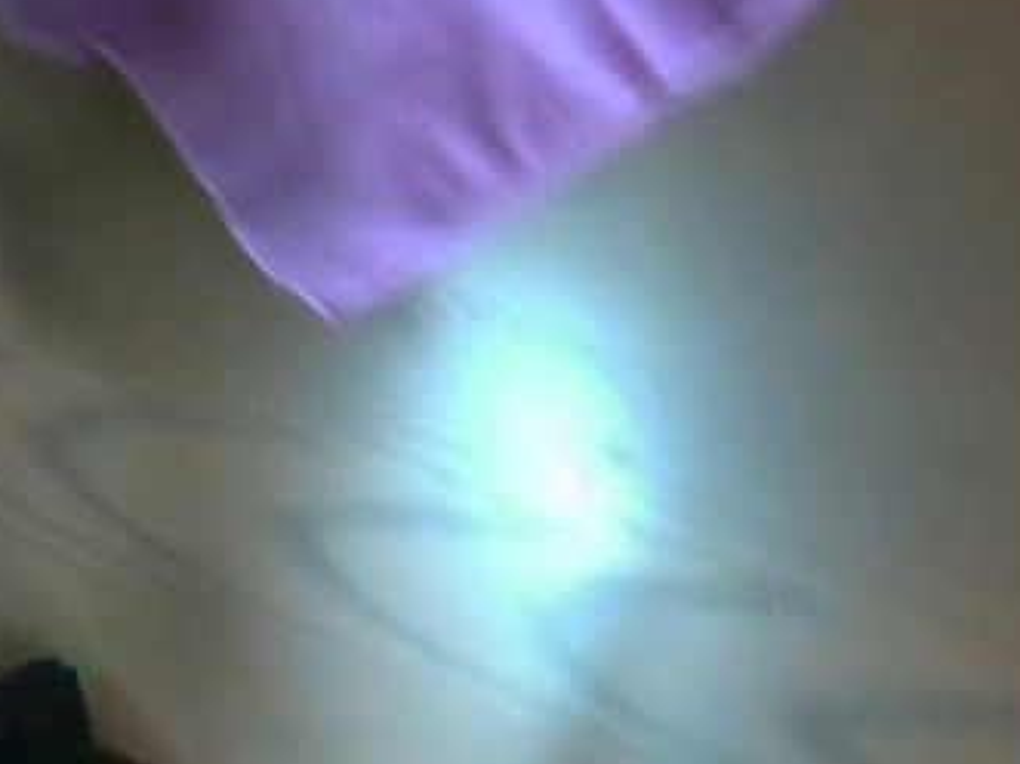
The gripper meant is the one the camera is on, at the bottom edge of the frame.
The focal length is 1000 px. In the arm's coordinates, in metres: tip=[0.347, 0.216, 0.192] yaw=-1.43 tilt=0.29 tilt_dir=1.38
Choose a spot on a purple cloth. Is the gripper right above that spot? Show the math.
Purple cloth: pixel (402, 10)
Where the gripper would land: (766, 272)
Error right in the image ≈ -0.107 m
Error up in the image ≈ 0.070 m
Image right, in the arm's axes = (cos(yaw), sin(yaw)) = (cos(-1.43), sin(-1.43)) = (0.140, -0.990)
Image up, in the arm's axes = (-sin(yaw), cos(yaw)) = (0.990, 0.140)
Move = error right × image right + error up × image up = -0.107 × (0.140, -0.990) + 0.070 × (0.990, 0.140) = (0.054, 0.116) m
Goal = tip + move = (0.347, 0.216) + (0.054, 0.116) = (0.401, 0.332) m
Distance to move = √(0.054² + 0.116²) = 0.128 m
Lined up (within 0.02 m)? 0.128 ≥ 0.02, so no
